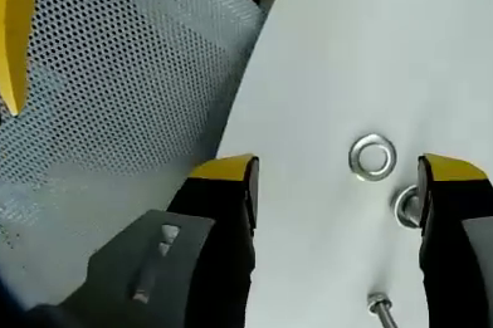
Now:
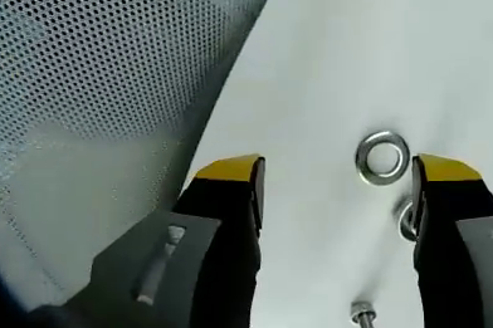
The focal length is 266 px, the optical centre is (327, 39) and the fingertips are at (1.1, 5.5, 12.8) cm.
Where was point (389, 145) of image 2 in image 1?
[377, 146]
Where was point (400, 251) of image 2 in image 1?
[402, 239]
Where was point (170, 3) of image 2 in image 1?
[175, 48]
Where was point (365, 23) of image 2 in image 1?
[344, 46]
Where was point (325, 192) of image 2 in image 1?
[325, 193]
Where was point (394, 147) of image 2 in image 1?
[381, 148]
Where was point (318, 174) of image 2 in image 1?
[318, 177]
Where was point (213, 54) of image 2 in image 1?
[215, 90]
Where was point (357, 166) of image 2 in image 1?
[351, 167]
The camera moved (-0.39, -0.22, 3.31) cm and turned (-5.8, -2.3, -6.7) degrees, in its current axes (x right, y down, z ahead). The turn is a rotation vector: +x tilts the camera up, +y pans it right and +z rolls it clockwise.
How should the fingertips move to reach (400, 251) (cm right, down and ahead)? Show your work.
Same point in image 1: (402, 239)
Lens distortion: too large to triangulate
Estimated depth: about 14.1 cm
Right of the camera: about 5.3 cm
Down from the camera: about 15.4 cm
Offset = (right, down, depth) - fingertips = (5.3, 15.4, 14.1) - (1.1, 5.5, 12.8) = (4.2, 9.9, 1.3) cm
Between the fingers? no
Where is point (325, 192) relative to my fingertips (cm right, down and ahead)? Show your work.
Same point in image 1: (325, 193)
Lens distortion: too large to triangulate
Estimated depth: about 15.1 cm
Right of the camera: about -0.1 cm
Down from the camera: about 9.9 cm
Offset = (right, down, depth) - fingertips = (-0.1, 9.9, 15.1) - (1.1, 5.5, 12.8) = (-1.2, 4.4, 2.3) cm
Between the fingers? no
